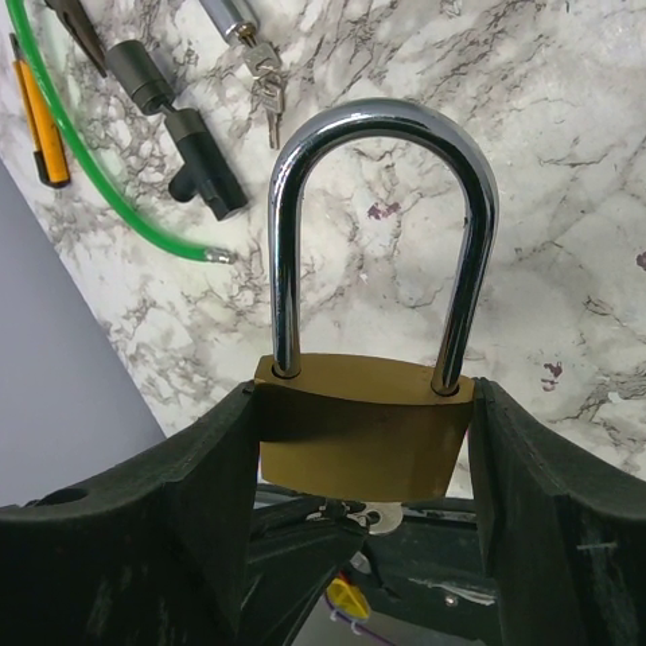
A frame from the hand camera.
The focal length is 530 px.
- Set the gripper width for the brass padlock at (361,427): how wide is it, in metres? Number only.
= 0.047
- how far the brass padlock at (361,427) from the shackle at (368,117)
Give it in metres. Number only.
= 0.074
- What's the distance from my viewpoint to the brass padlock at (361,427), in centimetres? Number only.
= 13.4
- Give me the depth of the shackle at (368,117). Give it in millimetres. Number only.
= 98
